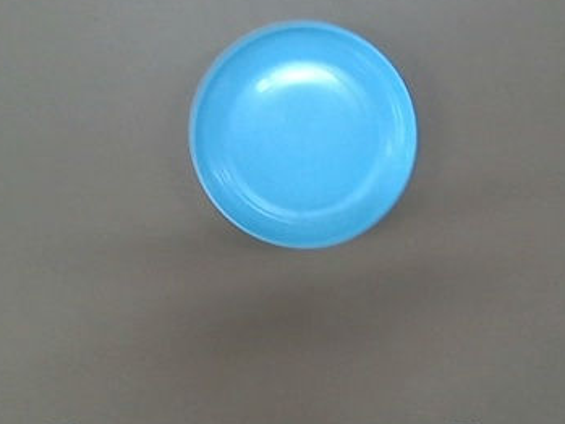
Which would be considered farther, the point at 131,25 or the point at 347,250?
the point at 347,250

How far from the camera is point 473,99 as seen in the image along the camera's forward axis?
56.2 centimetres

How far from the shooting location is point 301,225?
1.889ft

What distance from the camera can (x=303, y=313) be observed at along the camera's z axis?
1.994 ft

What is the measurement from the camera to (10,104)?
0.573 m

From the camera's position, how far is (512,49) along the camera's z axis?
1.812 ft

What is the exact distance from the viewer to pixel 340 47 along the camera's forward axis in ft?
1.775

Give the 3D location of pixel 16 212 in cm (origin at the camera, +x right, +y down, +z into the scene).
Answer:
(-24.7, 0.1, 59.3)

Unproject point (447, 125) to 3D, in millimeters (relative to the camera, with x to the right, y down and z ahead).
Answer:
(151, -79, 568)

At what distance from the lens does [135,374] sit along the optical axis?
62.4 centimetres

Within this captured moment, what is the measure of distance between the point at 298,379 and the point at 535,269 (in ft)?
0.832

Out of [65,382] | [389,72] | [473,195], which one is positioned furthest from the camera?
[65,382]

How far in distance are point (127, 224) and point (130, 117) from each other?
100mm

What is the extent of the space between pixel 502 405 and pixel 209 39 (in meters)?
0.455

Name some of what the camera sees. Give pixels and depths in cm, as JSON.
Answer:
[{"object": "blue plate", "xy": [303, 135], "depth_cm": 56.6}]

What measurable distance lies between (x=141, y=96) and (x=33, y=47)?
0.104m

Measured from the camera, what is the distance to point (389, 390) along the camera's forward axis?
2.041ft

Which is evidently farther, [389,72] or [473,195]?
[473,195]
